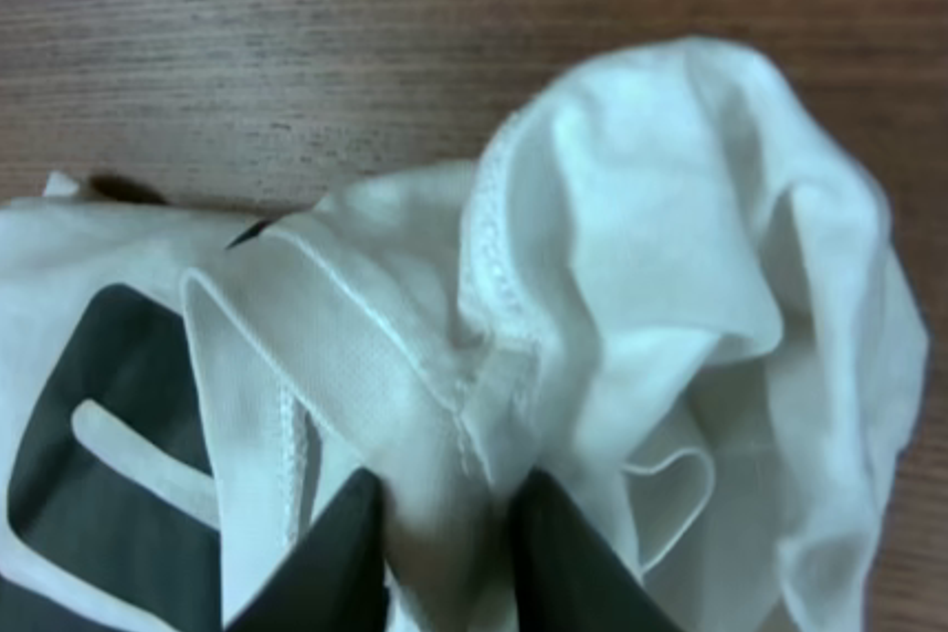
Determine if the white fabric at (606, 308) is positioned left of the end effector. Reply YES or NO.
NO.

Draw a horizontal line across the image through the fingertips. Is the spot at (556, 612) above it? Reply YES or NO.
NO.

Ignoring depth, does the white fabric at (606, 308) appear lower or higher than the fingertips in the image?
Higher.

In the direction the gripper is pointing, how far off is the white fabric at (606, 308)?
1.0 centimetres.

